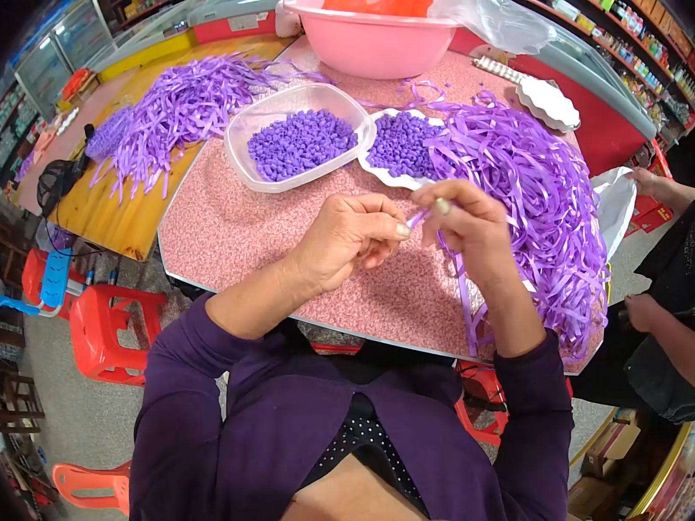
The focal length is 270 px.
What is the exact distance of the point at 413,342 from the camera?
0.328 m

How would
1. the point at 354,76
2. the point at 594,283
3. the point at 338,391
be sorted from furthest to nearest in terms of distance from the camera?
the point at 354,76
the point at 594,283
the point at 338,391

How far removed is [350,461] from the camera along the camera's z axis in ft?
0.613

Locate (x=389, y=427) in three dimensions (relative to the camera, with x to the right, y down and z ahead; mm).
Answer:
(38, 159, 216)

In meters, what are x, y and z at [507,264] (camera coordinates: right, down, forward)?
(0.165, 0.003, 0.241)

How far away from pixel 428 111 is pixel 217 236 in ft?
1.483

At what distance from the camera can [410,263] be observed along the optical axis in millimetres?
363

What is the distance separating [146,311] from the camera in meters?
0.866

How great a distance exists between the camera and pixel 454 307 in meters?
0.341

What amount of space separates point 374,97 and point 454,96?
0.187 m

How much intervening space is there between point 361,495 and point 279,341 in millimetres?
373

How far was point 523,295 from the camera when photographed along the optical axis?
24.8cm

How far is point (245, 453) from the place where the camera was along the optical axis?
0.548ft

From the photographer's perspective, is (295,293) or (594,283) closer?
(295,293)

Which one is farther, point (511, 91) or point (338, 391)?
point (511, 91)

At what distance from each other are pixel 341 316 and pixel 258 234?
16.8 cm

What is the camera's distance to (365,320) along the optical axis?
340mm

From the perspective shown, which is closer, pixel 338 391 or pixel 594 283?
pixel 338 391

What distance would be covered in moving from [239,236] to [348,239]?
21.4 cm

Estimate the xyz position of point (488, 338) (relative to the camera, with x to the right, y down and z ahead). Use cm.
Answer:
(19.5, 10.9, 32.4)

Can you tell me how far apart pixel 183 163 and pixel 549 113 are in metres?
0.794

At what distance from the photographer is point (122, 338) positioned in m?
0.931

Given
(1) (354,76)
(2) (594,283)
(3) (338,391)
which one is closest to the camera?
(3) (338,391)
